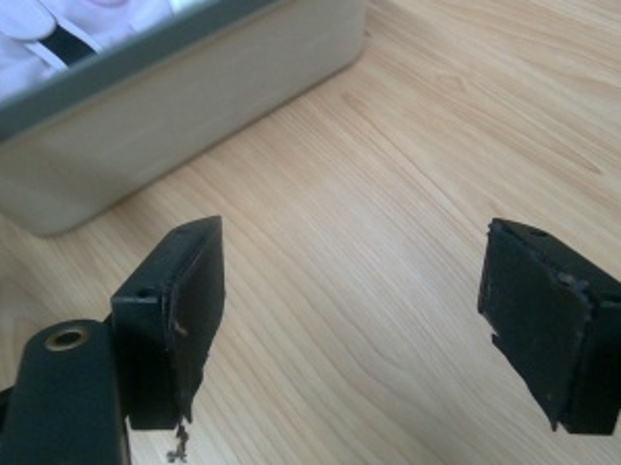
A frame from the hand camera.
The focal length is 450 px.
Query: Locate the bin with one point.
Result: [171, 96]
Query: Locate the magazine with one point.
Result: Not in view.
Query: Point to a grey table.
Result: No grey table in this image.
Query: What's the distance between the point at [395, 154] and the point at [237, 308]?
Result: Approximately 4.9 inches.
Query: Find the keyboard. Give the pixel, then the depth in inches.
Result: Keyboard not found.
